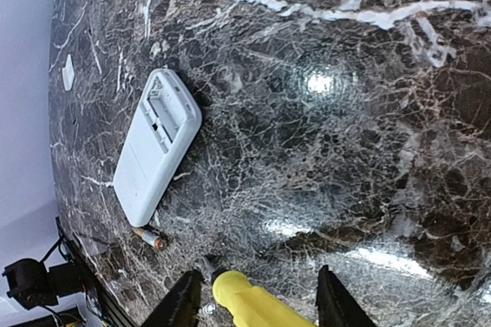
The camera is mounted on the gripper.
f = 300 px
**Which horizontal direction in the frame leads the remote to the yellow handle? Return JSON.**
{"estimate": "right"}

**Toward the yellow handle in the image: is the remote moved up or down? Return JSON.**
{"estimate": "down"}

**Judging by depth from the camera, is the yellow handle closer or farther than the remote? Return JSON.**
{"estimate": "closer"}

